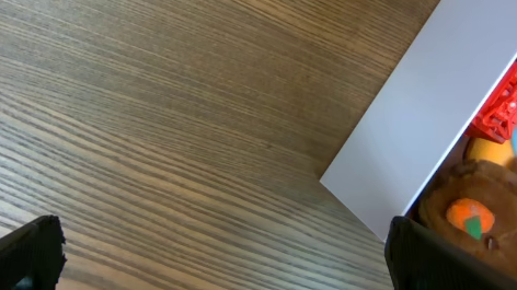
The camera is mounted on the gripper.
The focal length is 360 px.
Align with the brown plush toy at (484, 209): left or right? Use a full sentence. Relative to the end effector, the brown plush toy at (484, 209) falls on the right.
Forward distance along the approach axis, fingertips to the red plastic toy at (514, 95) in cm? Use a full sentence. For the fingertips to be even with the red plastic toy at (514, 95), the arm must advance 13.1 cm.
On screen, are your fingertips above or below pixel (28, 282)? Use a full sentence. In the image, the fingertips are above pixel (28, 282).
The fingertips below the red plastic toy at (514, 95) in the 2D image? Yes.
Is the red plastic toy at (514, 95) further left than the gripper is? No.
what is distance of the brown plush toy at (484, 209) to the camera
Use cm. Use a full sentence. The brown plush toy at (484, 209) appears at a camera distance of 21.3 cm.
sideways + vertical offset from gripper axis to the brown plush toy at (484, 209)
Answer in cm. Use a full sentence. Aligning the claw with the brown plush toy at (484, 209) in the gripper frame takes 15.7 cm to the right and 7.7 cm down.
